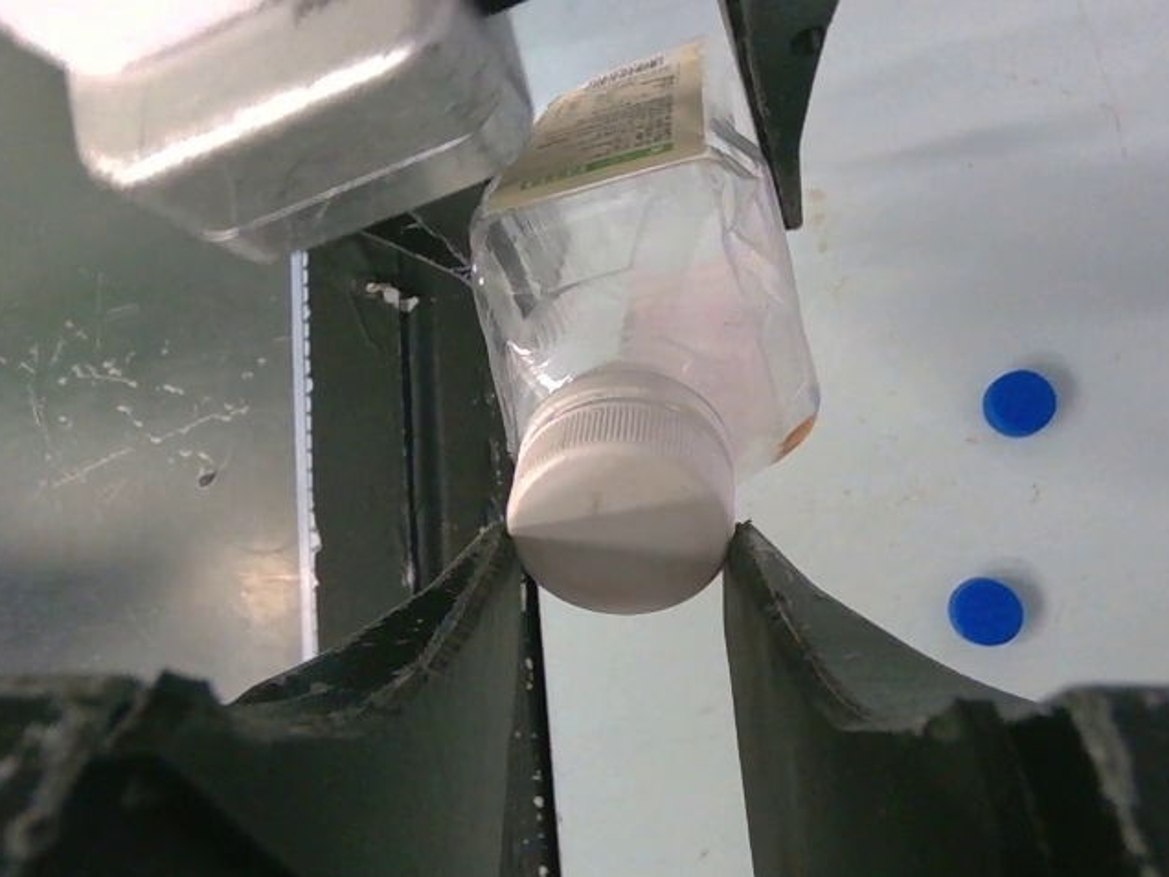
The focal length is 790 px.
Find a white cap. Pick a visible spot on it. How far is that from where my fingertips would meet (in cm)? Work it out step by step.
Where the fingertips would meet: at (623, 538), depth ≈ 14.9 cm
White cap: at (624, 477), depth ≈ 13.0 cm
Forward = object depth − fingertip depth = 13.0 − 14.9 = -1.9 cm
Right of the fingertips ≈ 0.0 cm
Down from the fingertips ≈ -1.2 cm
Distance = √(forward² + right² + down²) = √((-1.9)² + 0.0² + (-1.2)²) = 2.2 cm
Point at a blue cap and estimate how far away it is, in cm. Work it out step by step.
Location: (986, 605)
Edges: (949, 611), (1022, 611)
Span in the image = 1022 − 949 = 73 px
Actual span ≈ 3.1 cm
Depth = focal length × actual span / span in the image = 790 × 3.1 / 73 = 33.5 cm
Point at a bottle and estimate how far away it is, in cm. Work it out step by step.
Location: (635, 274)
Edges: (492, 366), (796, 300)
Span in the image = √((796 − 492)² + (366 − 300)²) = 311 px
Actual span ≈ 6.9 cm
Depth = focal length × actual span / span in the image = 790 × 6.9 / 311 = 17.5 cm
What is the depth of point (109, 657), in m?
0.453
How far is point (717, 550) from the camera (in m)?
0.135
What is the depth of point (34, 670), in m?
0.464
